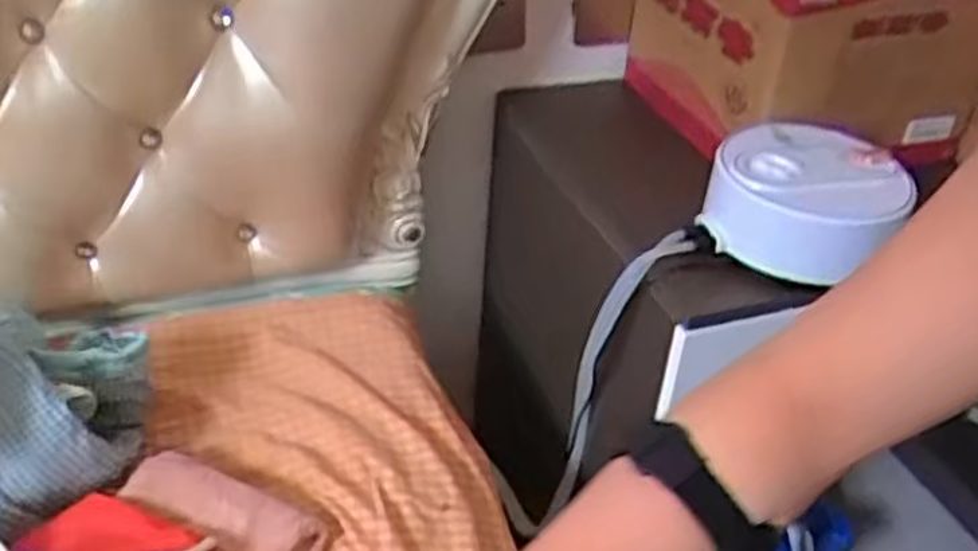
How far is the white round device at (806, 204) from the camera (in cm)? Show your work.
Opposite edges: (702, 204), (915, 204)
Actual size ≈ 22.9 cm
Size in pixels = 915 - 702 = 213 px
Focal length ≈ 940 px
Distance from the camera = focal length × actual size / size in pixels = 940 × 22.9 / 213 = 101.1 cm
